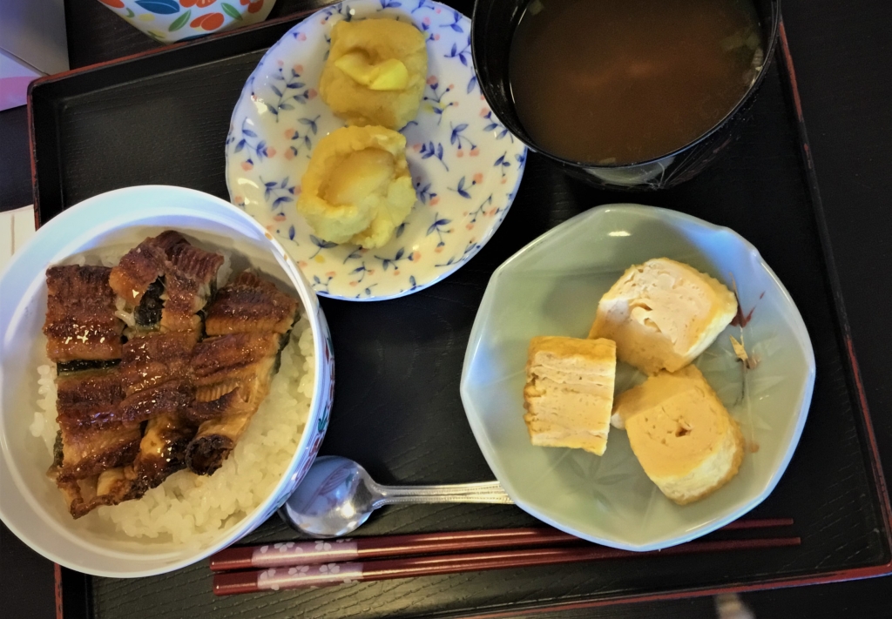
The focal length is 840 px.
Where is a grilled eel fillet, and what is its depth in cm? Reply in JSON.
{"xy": [236, 365], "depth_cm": 29.4}
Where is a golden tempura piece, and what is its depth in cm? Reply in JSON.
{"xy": [358, 186], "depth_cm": 32.3}
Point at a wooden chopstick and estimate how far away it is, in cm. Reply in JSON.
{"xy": [454, 563], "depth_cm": 31.3}
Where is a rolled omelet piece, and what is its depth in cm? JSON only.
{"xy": [664, 315], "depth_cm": 30.7}
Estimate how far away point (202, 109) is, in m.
0.37
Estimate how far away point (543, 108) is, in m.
0.29
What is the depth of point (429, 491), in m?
0.32
